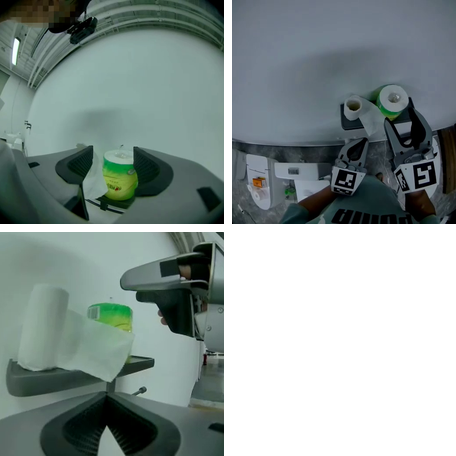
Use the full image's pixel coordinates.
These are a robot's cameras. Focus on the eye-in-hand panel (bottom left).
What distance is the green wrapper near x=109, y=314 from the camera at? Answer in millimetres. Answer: The estimated depth of the green wrapper near x=109, y=314 from the camera is 184 millimetres.
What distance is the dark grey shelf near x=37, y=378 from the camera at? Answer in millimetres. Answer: The estimated depth of the dark grey shelf near x=37, y=378 from the camera is 94 millimetres.
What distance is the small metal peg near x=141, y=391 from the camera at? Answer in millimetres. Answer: The estimated depth of the small metal peg near x=141, y=391 from the camera is 273 millimetres.
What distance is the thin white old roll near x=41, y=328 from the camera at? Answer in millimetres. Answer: The estimated depth of the thin white old roll near x=41, y=328 from the camera is 119 millimetres.
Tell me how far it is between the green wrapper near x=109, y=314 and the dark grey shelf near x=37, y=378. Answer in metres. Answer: Straight-line distance, the green wrapper near x=109, y=314 to the dark grey shelf near x=37, y=378: 0.137 metres.
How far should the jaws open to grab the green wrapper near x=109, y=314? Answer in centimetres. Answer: Measured across, the green wrapper near x=109, y=314 comes to 3.7 centimetres.
